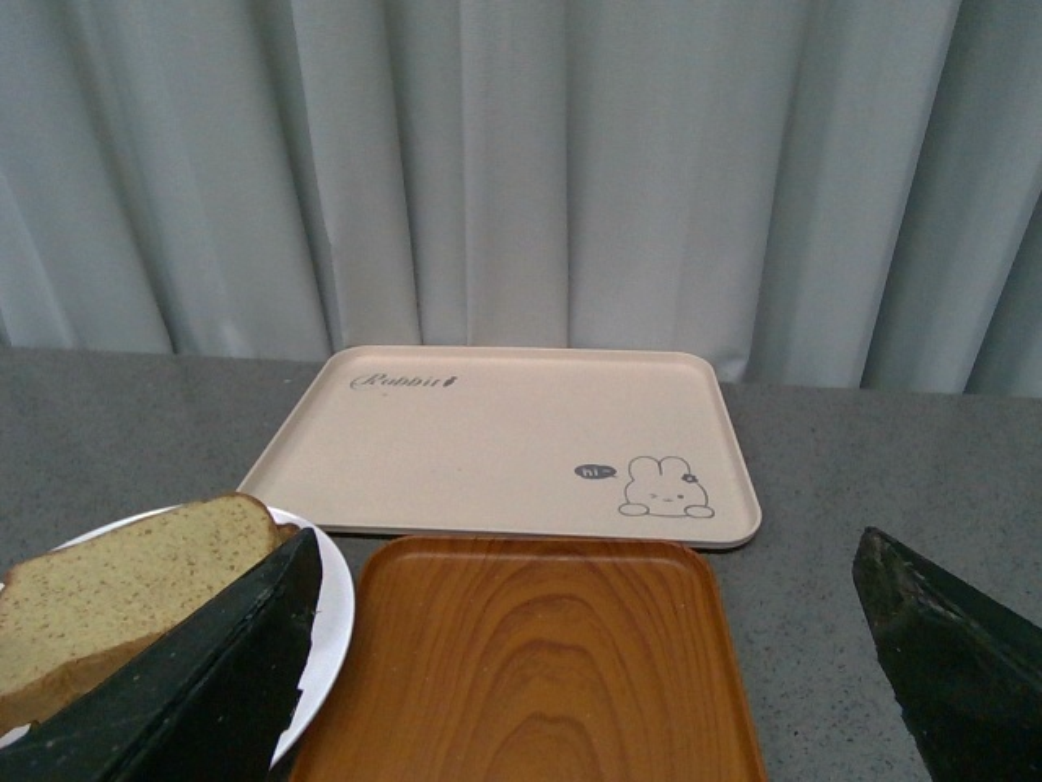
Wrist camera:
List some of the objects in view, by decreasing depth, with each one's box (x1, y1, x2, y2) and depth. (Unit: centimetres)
beige rabbit tray: [239, 347, 760, 547]; 54.8 cm
gray curtain: [0, 0, 1042, 396]; 54.4 cm
brown wooden tray: [291, 538, 765, 782]; 36.2 cm
bread slice: [0, 494, 285, 735]; 31.1 cm

